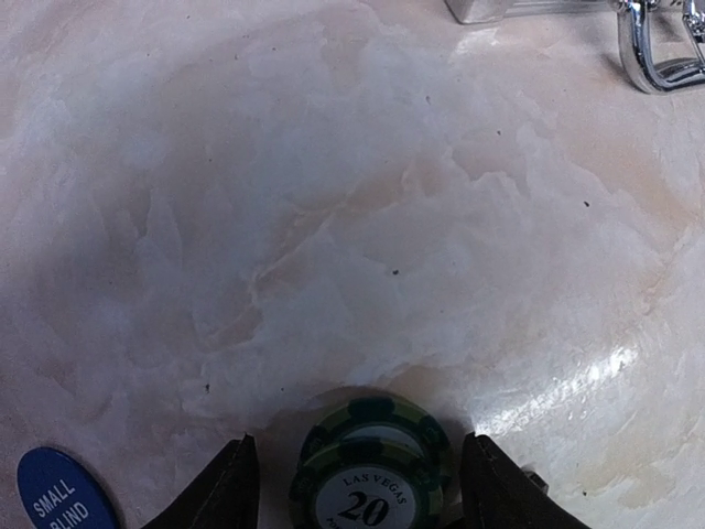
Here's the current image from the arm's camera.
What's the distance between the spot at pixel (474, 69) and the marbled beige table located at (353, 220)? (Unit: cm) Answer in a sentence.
The distance separating the spot at pixel (474, 69) and the marbled beige table located at (353, 220) is roughly 6.1 cm.
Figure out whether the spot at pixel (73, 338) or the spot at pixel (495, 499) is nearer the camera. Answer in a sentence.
Comparing how far the spot at pixel (495, 499) and the spot at pixel (73, 338) are from the camera, the nearer is the spot at pixel (495, 499).
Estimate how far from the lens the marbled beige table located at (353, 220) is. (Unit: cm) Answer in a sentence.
The distance from the camera to the marbled beige table located at (353, 220) is 10.2 cm.
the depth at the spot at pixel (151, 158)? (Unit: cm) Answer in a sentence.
From where the picture was taken, the spot at pixel (151, 158) is about 10.4 cm away.
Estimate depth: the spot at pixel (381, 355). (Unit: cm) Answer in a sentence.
From the lens, the spot at pixel (381, 355) is about 9.9 cm away.
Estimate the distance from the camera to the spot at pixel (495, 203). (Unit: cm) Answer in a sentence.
The photo places the spot at pixel (495, 203) at a depth of 10.2 cm.
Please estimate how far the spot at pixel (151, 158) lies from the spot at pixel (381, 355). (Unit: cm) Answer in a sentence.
As the crow flies, the spot at pixel (151, 158) to the spot at pixel (381, 355) is 8.8 cm.
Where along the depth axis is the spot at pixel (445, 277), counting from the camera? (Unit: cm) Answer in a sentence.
The z-distance from the camera to the spot at pixel (445, 277) is 10.0 cm.
